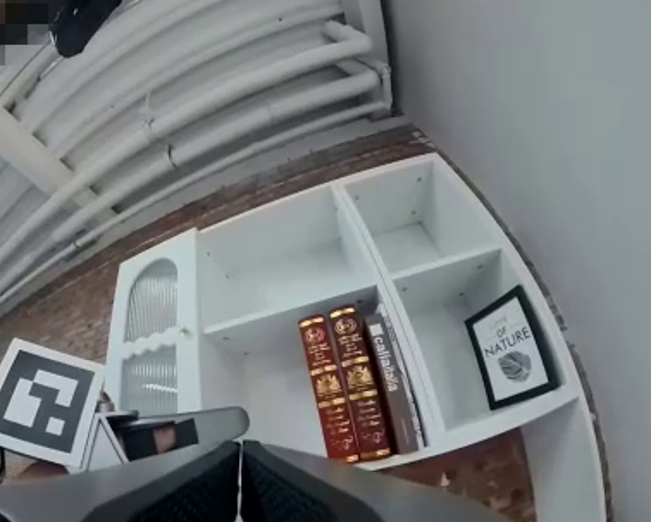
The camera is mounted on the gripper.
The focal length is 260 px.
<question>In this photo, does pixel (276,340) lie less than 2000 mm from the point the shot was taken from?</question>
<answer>yep</answer>
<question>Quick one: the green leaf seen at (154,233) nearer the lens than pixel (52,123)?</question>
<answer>This image doesn't seem to have a green leaf in it.</answer>
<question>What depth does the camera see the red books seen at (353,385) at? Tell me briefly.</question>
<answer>From the lens, the red books seen at (353,385) is about 415 mm away.</answer>
